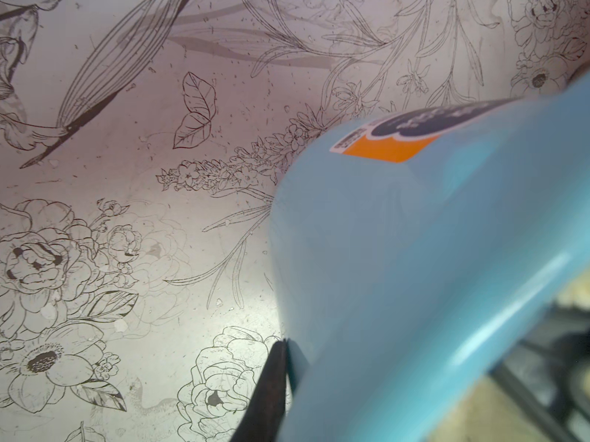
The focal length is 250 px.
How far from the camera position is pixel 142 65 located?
21.9 cm

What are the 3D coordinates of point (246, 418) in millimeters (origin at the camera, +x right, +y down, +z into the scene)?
(-12, 46, 63)

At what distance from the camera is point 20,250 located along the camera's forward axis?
0.215 meters

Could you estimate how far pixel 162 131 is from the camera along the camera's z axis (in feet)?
0.743

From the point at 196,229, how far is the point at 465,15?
1.222 ft

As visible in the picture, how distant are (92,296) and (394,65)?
365 millimetres

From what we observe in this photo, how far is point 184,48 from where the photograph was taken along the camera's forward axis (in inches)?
8.81

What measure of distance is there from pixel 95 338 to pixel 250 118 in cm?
23.6

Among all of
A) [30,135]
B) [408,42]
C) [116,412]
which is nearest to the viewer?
[30,135]

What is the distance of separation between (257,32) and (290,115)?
3.00 inches

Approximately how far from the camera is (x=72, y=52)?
0.685 feet

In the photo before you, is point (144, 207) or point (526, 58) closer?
point (144, 207)

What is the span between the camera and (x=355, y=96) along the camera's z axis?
258 mm

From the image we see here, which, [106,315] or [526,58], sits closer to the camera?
[106,315]

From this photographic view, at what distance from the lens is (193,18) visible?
223 millimetres

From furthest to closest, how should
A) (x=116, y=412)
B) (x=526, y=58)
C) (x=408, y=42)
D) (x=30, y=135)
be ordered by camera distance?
1. (x=526, y=58)
2. (x=408, y=42)
3. (x=116, y=412)
4. (x=30, y=135)

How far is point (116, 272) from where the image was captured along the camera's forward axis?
230 millimetres

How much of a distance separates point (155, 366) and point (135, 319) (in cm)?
4.7

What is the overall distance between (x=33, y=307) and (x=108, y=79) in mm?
195

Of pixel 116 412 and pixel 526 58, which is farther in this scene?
pixel 526 58

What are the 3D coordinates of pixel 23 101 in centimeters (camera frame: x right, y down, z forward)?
(-21.9, -9.1, 20.6)

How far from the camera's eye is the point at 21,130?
0.207 meters

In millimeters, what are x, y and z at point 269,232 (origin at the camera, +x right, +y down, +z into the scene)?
(-26, 11, 253)
